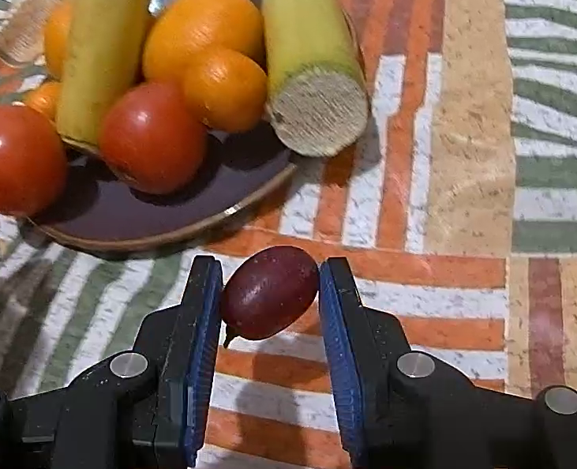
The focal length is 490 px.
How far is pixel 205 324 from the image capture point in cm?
9.7

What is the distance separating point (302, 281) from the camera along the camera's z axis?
11.9 centimetres

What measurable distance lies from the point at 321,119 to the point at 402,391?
11.3 centimetres

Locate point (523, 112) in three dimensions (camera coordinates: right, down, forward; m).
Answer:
(0.100, -0.048, 0.185)

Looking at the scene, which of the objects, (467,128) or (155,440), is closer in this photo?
(155,440)

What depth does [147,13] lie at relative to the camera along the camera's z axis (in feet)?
0.667

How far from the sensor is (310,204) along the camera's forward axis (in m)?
0.192

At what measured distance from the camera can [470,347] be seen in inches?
6.16

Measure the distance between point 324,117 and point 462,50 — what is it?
0.327ft

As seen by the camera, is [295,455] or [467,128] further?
[467,128]

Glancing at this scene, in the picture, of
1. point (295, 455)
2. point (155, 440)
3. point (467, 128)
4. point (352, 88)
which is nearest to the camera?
point (155, 440)

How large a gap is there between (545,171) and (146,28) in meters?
0.189

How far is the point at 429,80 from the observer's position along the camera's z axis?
211 mm

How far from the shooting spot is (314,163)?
19.8 centimetres

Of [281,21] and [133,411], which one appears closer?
[133,411]

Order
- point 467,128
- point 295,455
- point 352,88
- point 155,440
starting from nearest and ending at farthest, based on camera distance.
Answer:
point 155,440
point 295,455
point 352,88
point 467,128

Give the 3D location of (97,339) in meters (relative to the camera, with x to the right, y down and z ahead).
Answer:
(-0.071, 0.041, 0.171)

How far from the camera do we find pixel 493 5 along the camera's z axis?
9.07 inches

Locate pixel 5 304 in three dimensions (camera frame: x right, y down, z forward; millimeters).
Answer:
(-125, 36, 191)

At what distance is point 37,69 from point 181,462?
299mm

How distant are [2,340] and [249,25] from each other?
17.6 centimetres

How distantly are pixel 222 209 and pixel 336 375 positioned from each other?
0.337 ft

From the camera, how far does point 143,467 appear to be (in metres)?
0.072
